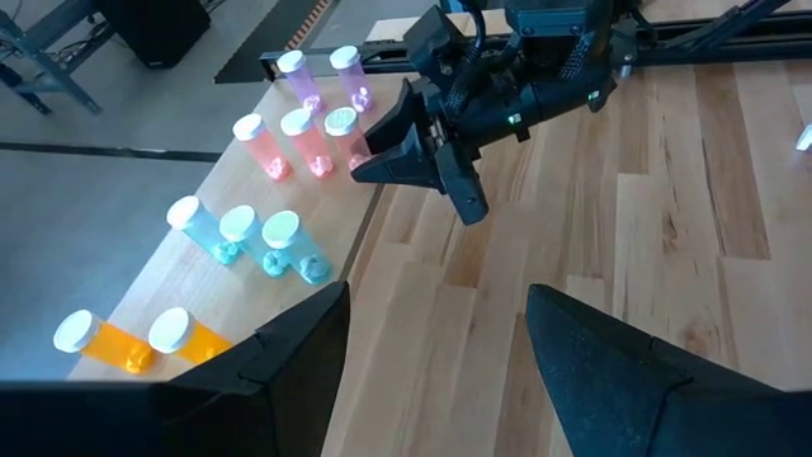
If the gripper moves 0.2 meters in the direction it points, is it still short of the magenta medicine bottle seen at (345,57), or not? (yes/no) yes
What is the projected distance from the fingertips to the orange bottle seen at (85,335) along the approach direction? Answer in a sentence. Looking down the gripper's axis, the fingertips are behind the orange bottle seen at (85,335) by 4.9 inches.
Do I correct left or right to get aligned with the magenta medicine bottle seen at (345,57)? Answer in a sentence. From the hand's current position, the magenta medicine bottle seen at (345,57) is to the left.
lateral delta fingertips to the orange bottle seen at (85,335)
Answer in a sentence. The side offset from the fingertips to the orange bottle seen at (85,335) works out to 8.6 inches to the left.
